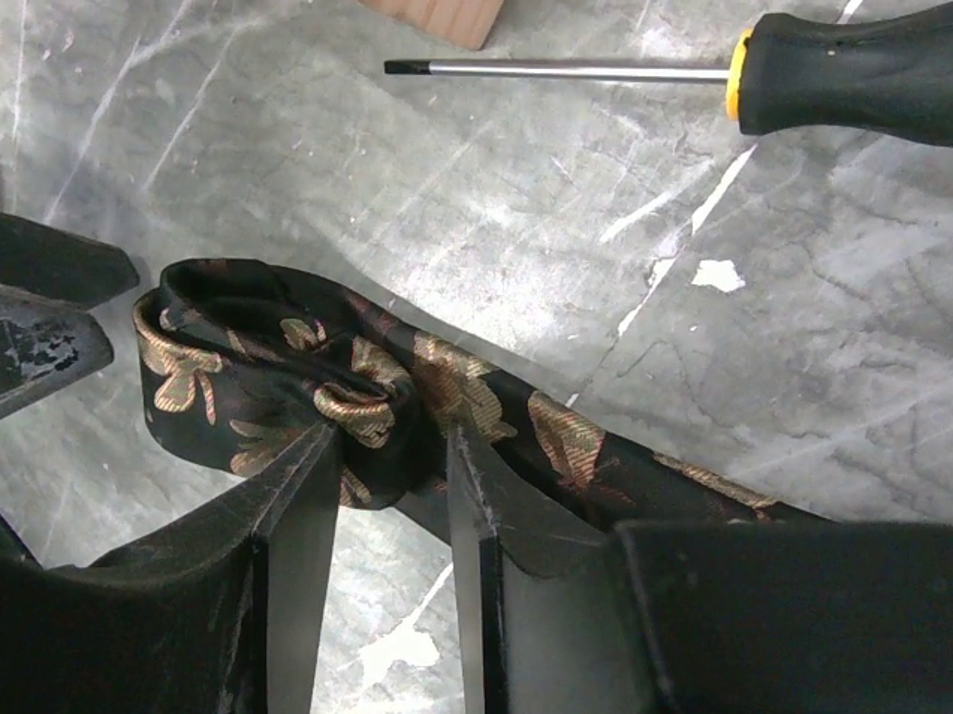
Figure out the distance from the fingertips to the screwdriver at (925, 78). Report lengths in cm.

11.2 centimetres

